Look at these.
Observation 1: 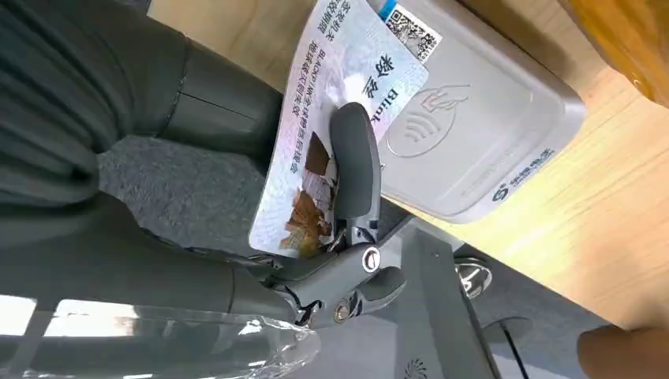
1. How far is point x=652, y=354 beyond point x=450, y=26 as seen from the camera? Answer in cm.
27.1 centimeters
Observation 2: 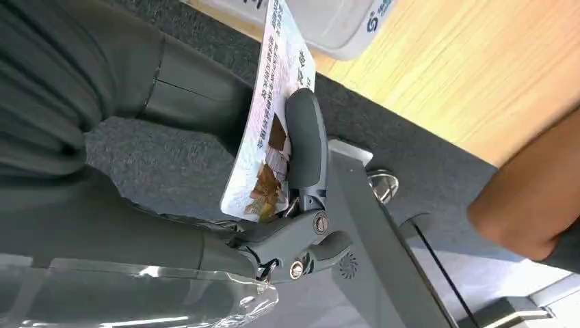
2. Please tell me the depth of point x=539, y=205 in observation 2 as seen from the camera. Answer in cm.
43.4 centimeters
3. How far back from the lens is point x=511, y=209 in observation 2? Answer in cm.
46.2 centimeters
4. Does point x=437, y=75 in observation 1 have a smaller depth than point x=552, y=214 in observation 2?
yes
